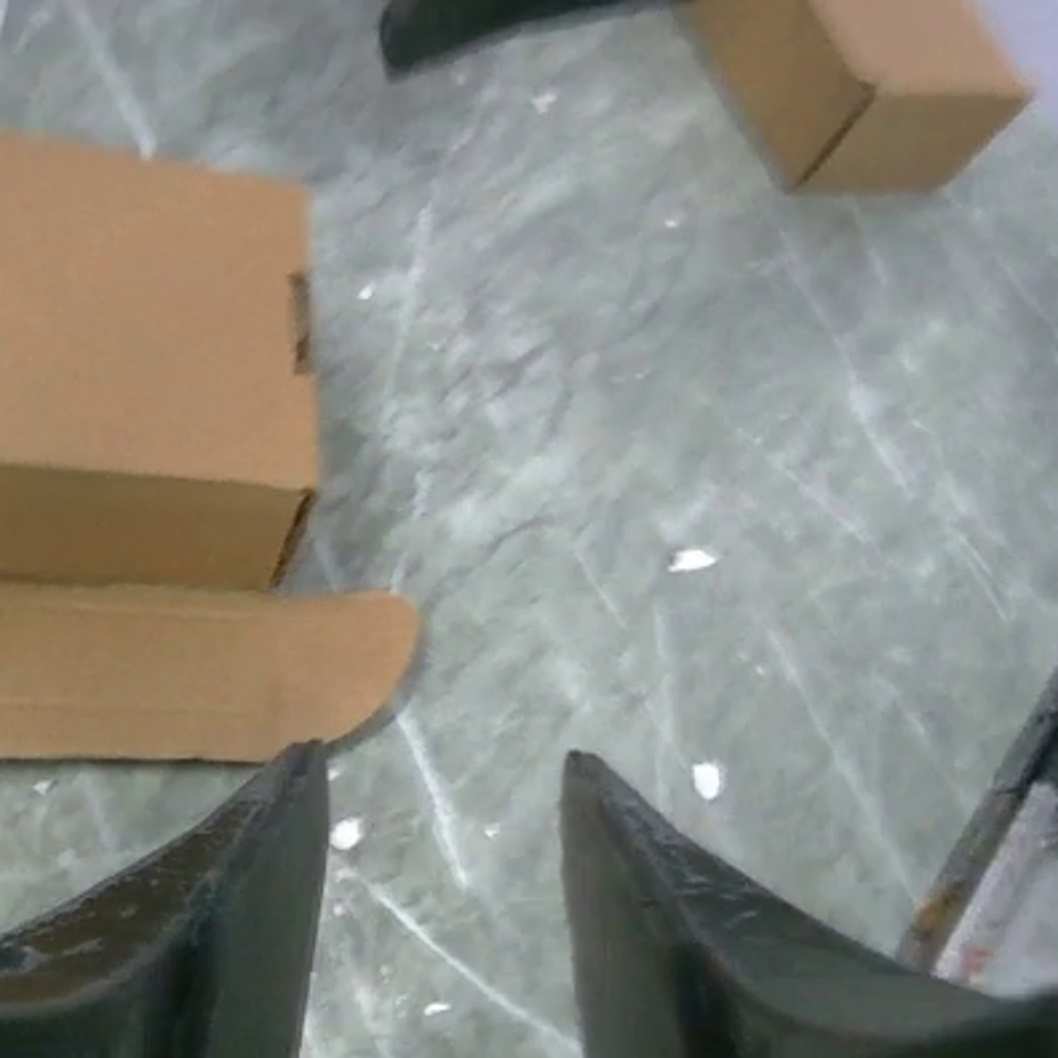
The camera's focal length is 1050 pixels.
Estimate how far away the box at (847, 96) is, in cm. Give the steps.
Real size: about 11.5 cm
Endpoints: (733, 96), (1027, 96)
Size in the image = 1027 - 733 = 294 px
Distance from the camera = focal length * real size / size in the image = 1050 * 11.5 / 294 = 41.1 cm
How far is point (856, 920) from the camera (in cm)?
29.5
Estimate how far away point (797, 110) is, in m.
0.406
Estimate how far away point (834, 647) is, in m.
0.333
